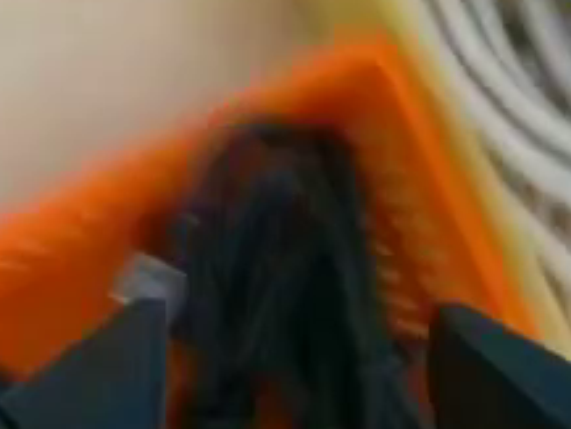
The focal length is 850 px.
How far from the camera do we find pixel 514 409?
0.083 meters

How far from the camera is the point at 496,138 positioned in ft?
0.488

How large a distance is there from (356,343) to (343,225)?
24mm

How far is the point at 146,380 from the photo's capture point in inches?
3.39

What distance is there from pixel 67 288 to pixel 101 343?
0.088 metres

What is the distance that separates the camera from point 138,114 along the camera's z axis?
200mm

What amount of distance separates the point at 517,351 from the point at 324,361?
84 millimetres

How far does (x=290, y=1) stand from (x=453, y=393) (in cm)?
13.2

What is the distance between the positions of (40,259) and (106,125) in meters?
0.050

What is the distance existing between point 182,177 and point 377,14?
4.7cm

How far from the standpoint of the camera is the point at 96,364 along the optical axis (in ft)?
0.274

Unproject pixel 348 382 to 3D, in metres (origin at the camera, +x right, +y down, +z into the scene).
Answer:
(0.012, 0.034, 0.173)

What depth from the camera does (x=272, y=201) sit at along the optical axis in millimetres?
166

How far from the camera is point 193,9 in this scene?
0.661 ft

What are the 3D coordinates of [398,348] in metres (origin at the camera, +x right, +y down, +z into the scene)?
(0.022, 0.027, 0.176)

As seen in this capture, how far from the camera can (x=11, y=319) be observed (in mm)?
170

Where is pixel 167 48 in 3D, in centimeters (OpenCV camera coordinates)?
(-2.9, -4.0, 20.1)

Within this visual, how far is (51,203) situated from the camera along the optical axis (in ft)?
0.469
